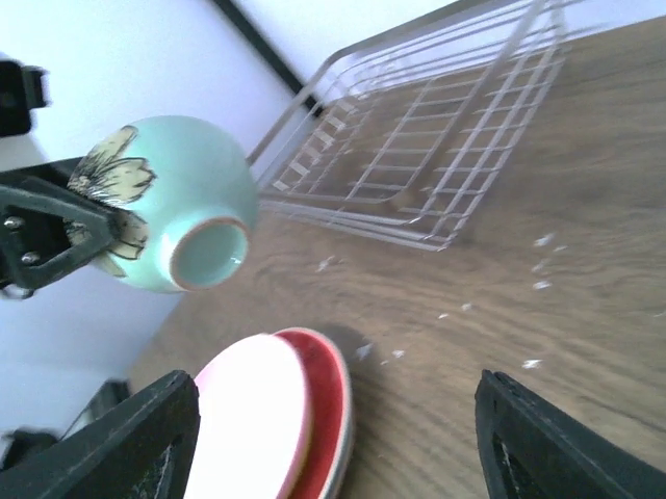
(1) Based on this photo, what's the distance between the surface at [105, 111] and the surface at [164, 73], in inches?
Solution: 5.2
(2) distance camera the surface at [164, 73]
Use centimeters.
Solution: 77.0
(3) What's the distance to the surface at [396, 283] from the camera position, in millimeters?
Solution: 433
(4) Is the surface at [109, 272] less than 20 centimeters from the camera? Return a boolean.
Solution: False
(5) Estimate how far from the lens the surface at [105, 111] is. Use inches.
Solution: 28.6
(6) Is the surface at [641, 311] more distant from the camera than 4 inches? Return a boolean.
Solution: True
